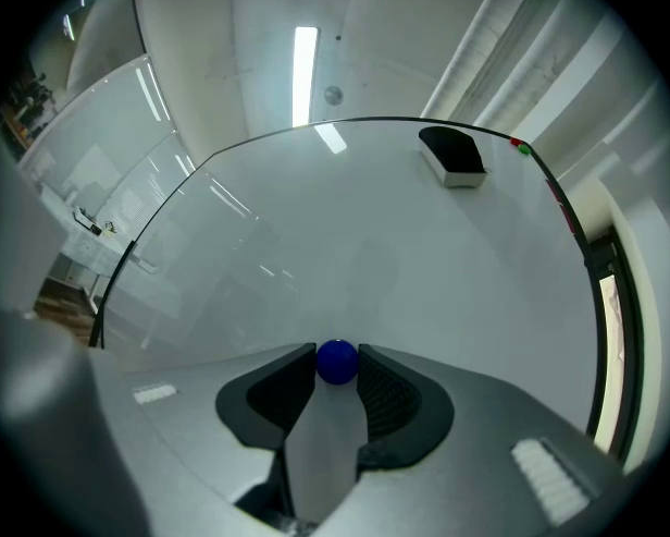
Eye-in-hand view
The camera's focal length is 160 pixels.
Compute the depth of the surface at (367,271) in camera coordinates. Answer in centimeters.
About 13.2cm.
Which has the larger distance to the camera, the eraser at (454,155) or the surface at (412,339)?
The eraser at (454,155).
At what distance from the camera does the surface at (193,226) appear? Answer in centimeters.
About 26.5cm.
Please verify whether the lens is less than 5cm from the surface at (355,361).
No.
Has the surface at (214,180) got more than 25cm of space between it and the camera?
Yes.
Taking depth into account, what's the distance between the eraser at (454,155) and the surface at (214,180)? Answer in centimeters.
About 53.6cm.
